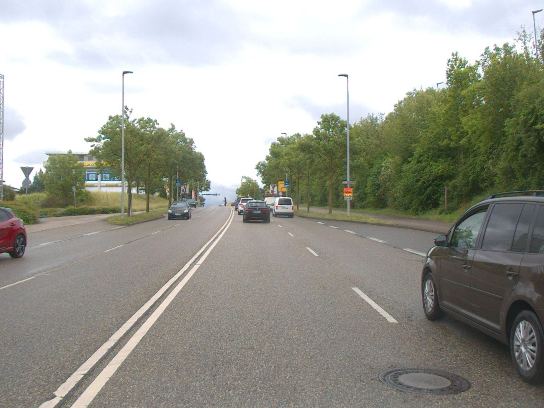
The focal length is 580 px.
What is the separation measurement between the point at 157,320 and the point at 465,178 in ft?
103

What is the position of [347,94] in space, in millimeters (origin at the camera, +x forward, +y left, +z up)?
(43547, -5705, 7861)

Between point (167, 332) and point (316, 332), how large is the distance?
1.73 metres

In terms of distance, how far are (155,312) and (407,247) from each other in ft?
43.8

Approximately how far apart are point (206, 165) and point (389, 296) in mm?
68191

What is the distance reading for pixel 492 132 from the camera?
31926 mm

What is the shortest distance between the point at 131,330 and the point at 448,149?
36893 millimetres

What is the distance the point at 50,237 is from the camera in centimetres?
2603

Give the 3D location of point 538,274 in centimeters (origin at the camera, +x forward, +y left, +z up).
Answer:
(508, -233, -59)

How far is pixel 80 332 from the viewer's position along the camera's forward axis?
22.1 feet

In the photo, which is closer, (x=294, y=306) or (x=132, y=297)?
(x=294, y=306)

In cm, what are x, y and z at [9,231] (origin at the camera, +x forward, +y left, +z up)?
(1641, 745, -75)

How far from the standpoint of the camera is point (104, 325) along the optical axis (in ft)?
23.3

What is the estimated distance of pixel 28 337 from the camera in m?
6.61

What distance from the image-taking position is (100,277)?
1174 cm

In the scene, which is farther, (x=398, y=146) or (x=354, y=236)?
(x=398, y=146)

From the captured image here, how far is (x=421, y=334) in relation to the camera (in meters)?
6.79

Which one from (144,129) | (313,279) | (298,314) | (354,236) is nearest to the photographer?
(298,314)

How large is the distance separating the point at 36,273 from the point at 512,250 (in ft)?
34.8

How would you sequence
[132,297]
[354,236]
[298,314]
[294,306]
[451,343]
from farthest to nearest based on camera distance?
[354,236], [132,297], [294,306], [298,314], [451,343]

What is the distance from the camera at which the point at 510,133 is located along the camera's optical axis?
26.8 metres

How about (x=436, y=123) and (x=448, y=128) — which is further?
(x=436, y=123)

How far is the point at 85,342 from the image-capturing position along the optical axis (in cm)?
633
